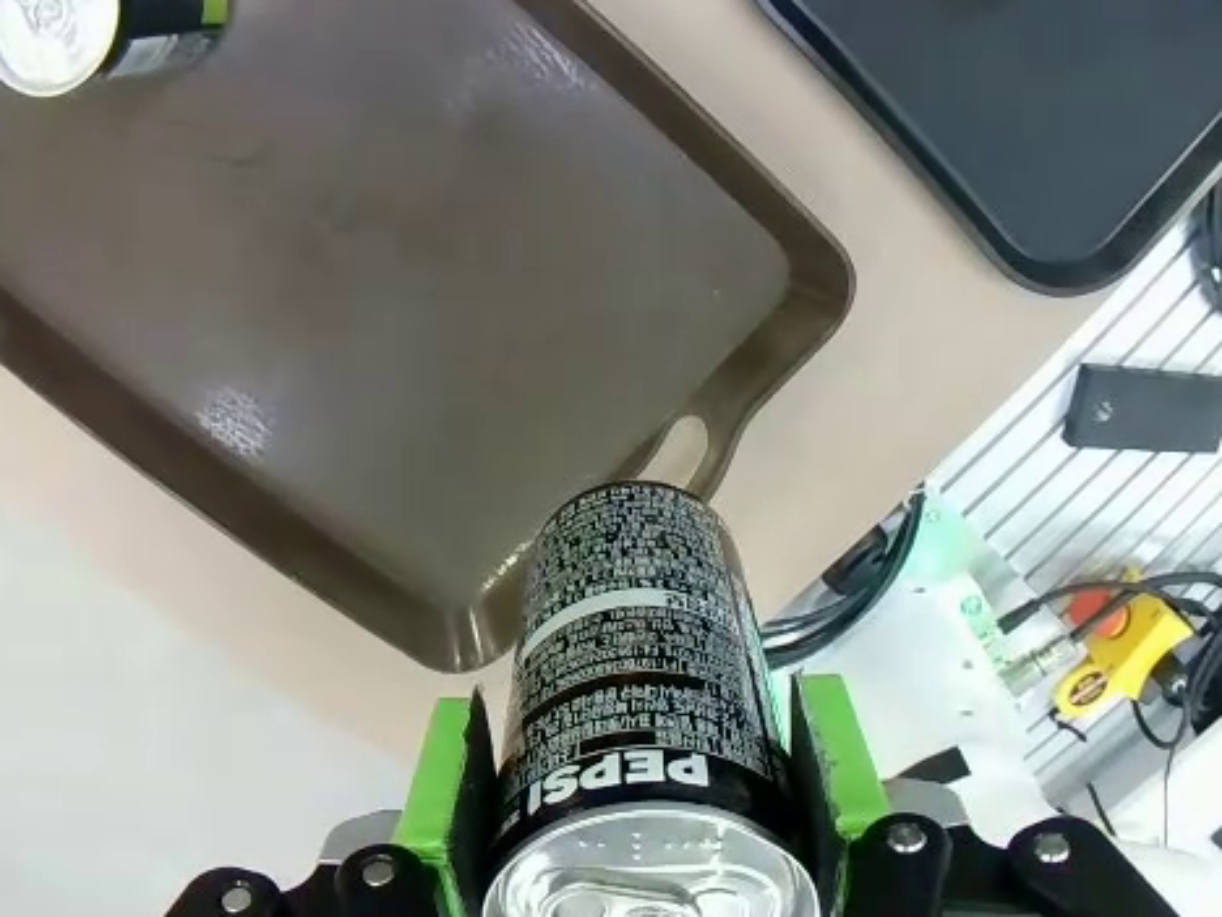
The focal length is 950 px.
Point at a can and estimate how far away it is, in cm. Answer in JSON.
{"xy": [648, 892], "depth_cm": 11.9}
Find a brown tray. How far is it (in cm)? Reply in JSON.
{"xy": [387, 278], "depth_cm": 39.9}
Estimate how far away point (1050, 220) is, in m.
0.405
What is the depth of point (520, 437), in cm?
43.9
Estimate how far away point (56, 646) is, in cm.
48.5
